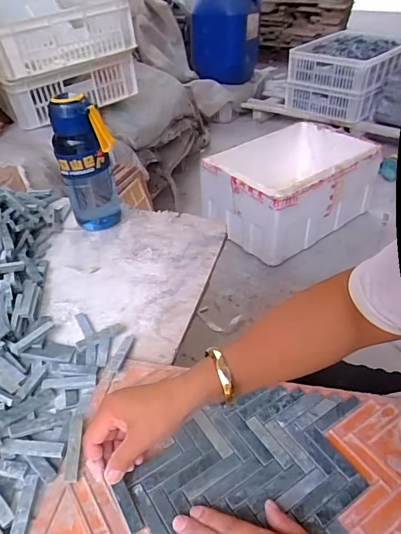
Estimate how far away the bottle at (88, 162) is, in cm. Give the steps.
Edges: (77, 94), (94, 231)
Real size ~ 22.8 cm
Size in the image = sqrt((94 - 77)**2 + (231 - 94)**2) = 138 px
Focal length ~ 430 px
Distance = focal length * real size / size in the image = 430 * 22.8 / 138 = 71.0 cm
